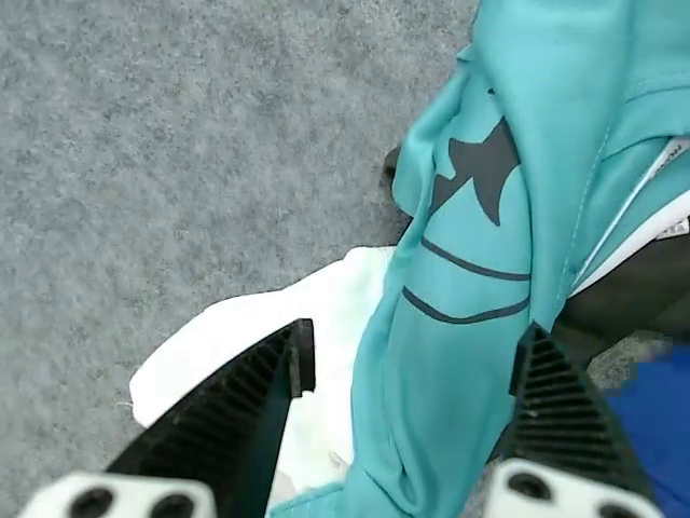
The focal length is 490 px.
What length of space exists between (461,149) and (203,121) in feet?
0.412

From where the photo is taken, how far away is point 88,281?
0.771ft

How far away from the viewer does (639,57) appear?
0.175 meters

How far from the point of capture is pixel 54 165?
0.768 feet

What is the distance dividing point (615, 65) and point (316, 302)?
0.139 m

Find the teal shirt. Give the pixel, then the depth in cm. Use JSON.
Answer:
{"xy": [507, 216], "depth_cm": 16.2}

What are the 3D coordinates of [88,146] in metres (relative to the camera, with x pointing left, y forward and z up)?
(0.115, 0.233, 0.051)

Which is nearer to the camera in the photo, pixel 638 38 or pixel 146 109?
pixel 638 38

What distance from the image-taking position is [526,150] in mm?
160

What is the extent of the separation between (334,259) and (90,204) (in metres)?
0.119

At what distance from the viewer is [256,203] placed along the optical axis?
0.231 meters

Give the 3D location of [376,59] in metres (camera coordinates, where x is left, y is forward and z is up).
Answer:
(-0.021, 0.229, 0.090)

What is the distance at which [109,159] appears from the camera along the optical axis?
23.3 centimetres

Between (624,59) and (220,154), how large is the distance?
0.548 ft

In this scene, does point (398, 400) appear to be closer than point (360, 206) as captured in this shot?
Yes

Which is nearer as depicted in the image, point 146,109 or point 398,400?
point 398,400

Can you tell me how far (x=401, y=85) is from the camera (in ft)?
0.750

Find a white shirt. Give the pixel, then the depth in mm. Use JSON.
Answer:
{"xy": [332, 311], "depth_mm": 204}

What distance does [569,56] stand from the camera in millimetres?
167
